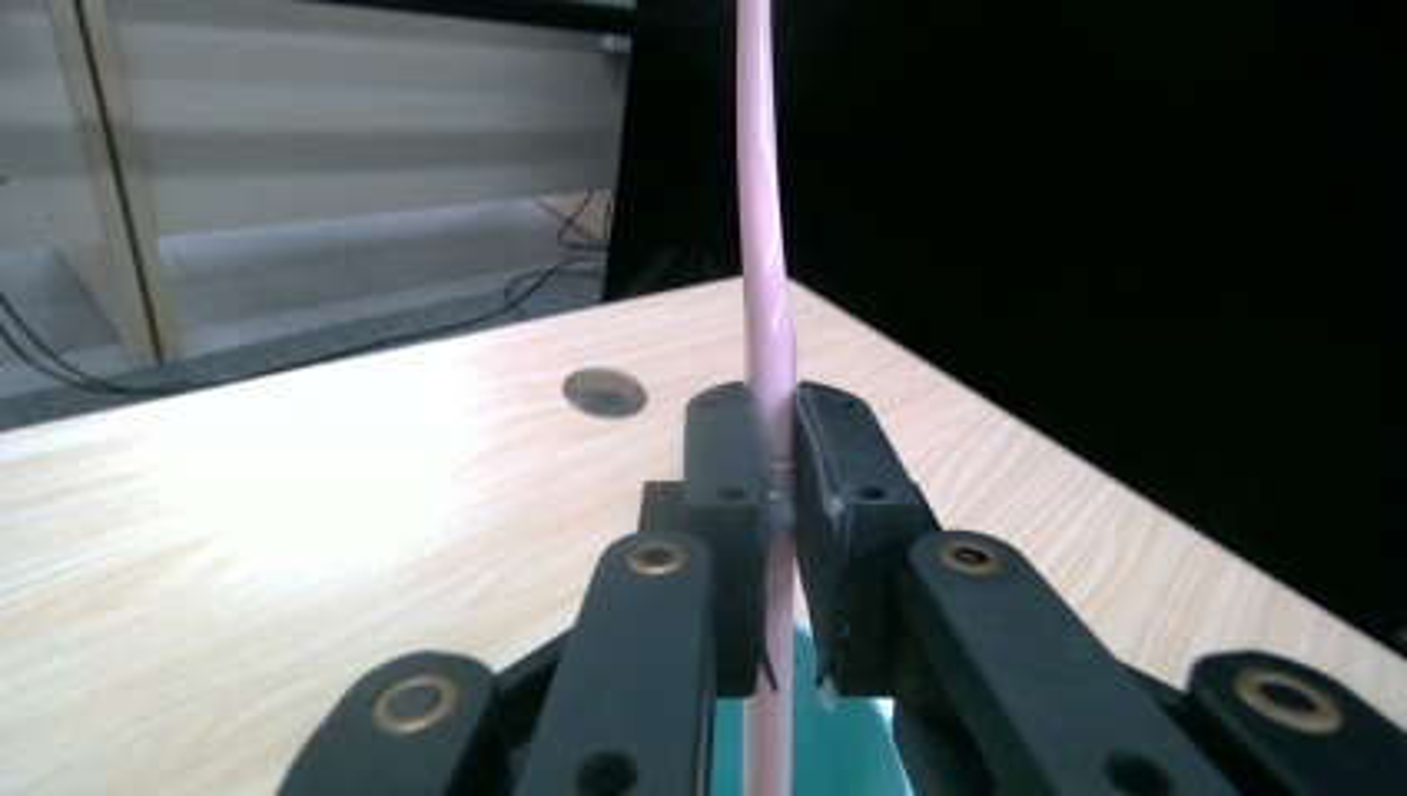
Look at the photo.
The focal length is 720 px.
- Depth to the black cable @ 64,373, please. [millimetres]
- About 1154 mm
